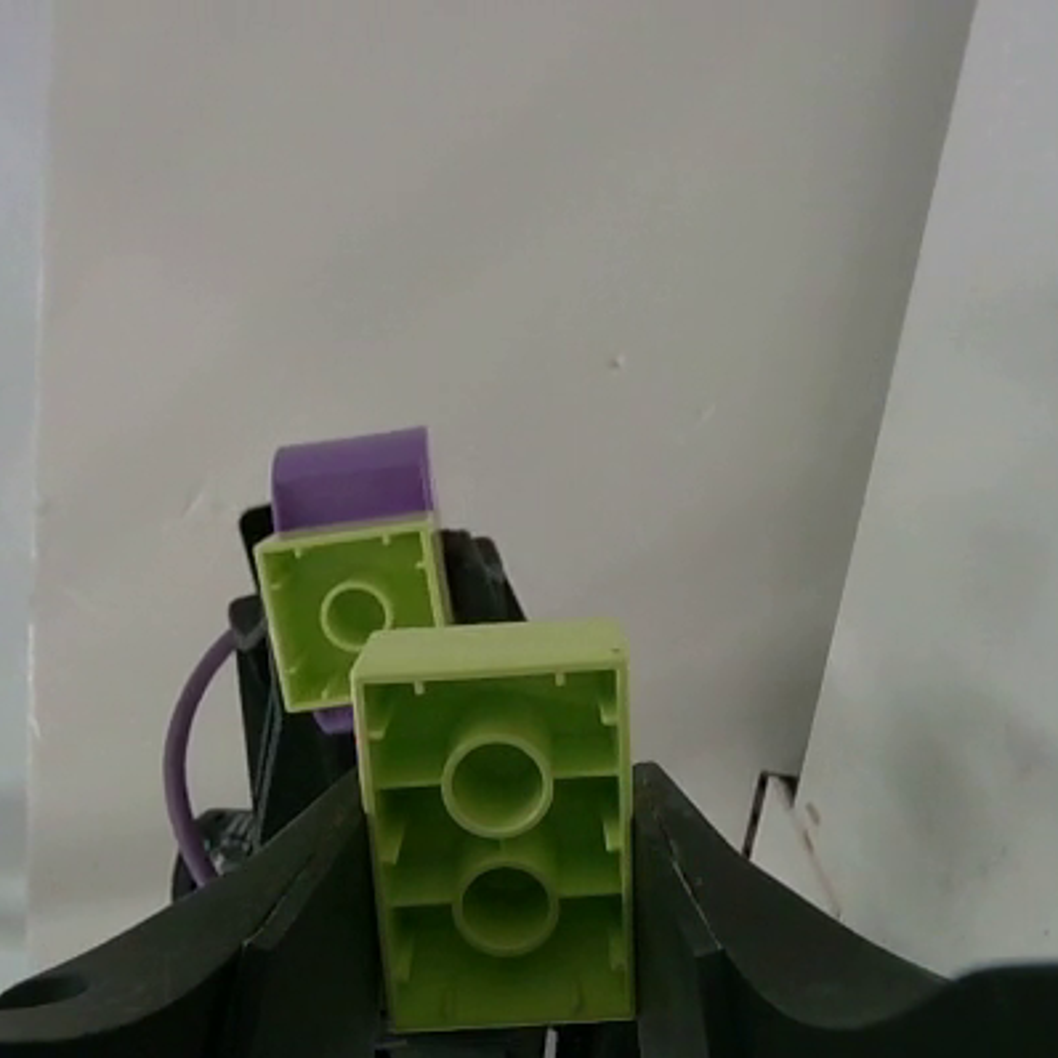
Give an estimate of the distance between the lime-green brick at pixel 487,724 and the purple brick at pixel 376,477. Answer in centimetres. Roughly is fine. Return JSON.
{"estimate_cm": 11}

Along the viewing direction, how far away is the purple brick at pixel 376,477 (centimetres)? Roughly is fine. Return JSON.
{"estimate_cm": 22}

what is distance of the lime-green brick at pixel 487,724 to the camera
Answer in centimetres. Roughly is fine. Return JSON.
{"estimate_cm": 12}

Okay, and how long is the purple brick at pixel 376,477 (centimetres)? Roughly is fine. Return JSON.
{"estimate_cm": 3}

